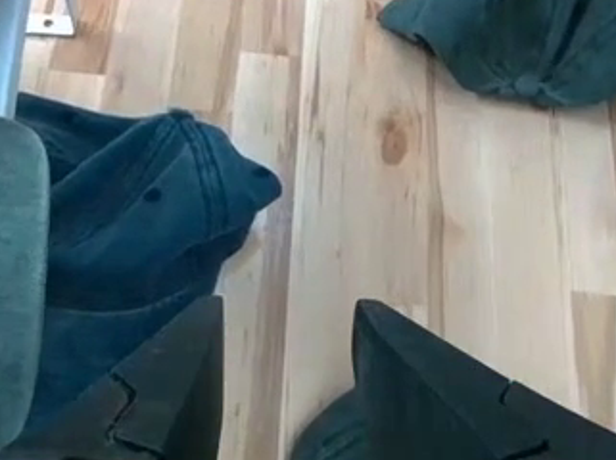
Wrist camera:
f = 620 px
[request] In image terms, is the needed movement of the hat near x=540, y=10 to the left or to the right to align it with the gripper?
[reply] Left.
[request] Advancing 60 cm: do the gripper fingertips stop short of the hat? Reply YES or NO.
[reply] NO.
